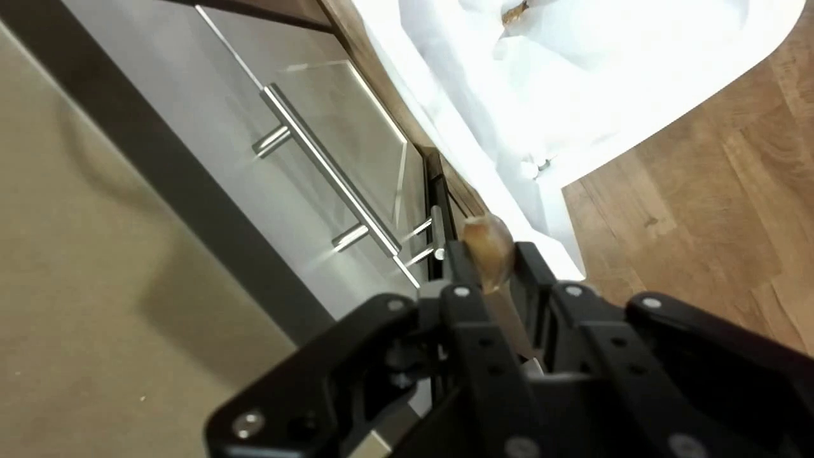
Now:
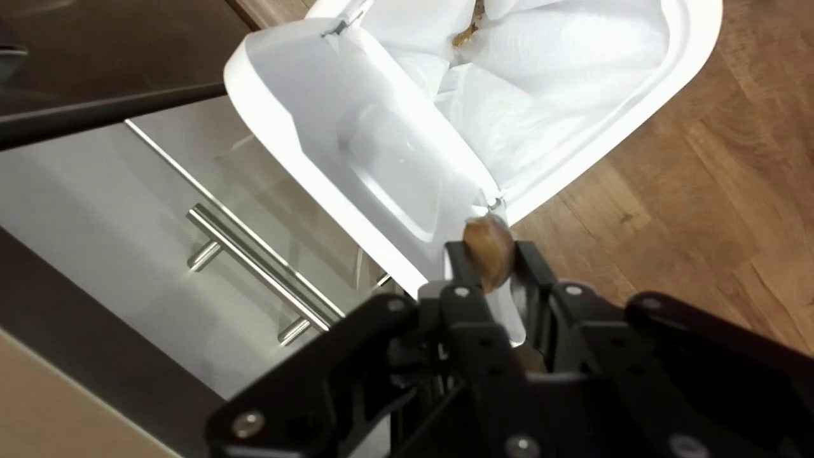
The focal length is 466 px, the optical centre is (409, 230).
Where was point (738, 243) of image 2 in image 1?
[760, 262]
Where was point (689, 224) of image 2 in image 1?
[713, 236]
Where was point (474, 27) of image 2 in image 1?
[525, 5]
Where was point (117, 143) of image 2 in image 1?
[191, 22]
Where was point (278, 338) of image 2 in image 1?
[332, 243]
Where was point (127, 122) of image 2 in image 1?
[197, 8]
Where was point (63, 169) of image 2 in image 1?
[143, 24]
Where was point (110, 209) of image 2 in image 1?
[184, 75]
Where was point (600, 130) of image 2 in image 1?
[662, 100]
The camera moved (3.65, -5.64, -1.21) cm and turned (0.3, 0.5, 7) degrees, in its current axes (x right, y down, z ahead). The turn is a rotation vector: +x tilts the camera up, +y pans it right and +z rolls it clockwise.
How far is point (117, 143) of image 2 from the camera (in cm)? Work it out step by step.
In image 1: (191, 22)
Lens distortion: small
With the camera's turn undone = (191, 22) rotated by (-0.3, -0.5, -7) degrees = (163, 52)
Shift in y = 52 − 143 = -91 px
Pixels from centre = 52 − 230 = -178 px
Depth = (focal length × move down − pixels from centre × move ahead) ÷ shift = (466 × (-5.64) − (-178) × (-1.21)) ÷ (-91) = (-2628.24 − 215.38) ÷ (-91) = -2843.62 ÷ (-91) = 31.2 cm
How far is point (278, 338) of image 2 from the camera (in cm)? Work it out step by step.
In image 1: (332, 243)
Lens distortion: small
With the camera's turn undone = (332, 243) rotated by (-0.3, -0.5, -7) degrees = (330, 255)
Shift in y = 255 − 338 = -83 px
Pixels from centre = 255 − 230 = 25 px
Depth = (focal length × move down − pixels from centre × move ahead) ÷ shift = (466 × (-5.64) − 25 × (-1.21)) ÷ (-83) = (-2628.24 − (-30.25)) ÷ (-83) = -2597.99 ÷ (-83) = 31.3 cm
